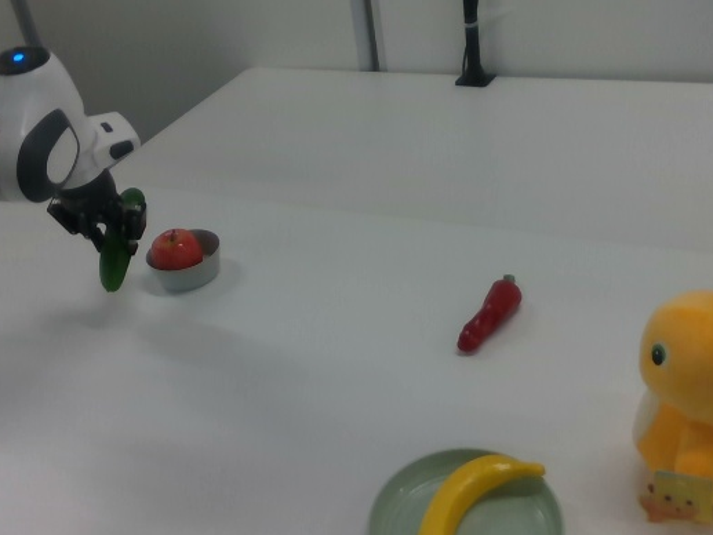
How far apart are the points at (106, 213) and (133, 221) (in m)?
0.037
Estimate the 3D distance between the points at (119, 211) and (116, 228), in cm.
3.3
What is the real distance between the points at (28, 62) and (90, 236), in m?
0.320
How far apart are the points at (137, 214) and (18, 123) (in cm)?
24.7
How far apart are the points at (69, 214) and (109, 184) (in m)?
0.112
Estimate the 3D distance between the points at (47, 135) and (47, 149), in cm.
1.7
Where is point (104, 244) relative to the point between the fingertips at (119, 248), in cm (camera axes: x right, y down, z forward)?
-2.3, -0.6, 0.0
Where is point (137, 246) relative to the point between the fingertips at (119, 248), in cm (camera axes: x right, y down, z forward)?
3.0, -0.4, -1.4
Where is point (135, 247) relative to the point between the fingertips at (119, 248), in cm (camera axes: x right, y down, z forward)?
3.1, -0.2, -2.2
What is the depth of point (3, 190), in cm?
94.3
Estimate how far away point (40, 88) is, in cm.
95.4
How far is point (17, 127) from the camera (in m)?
0.932
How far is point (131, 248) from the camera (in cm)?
122.6
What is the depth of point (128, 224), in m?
1.203
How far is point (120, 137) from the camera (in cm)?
108.5
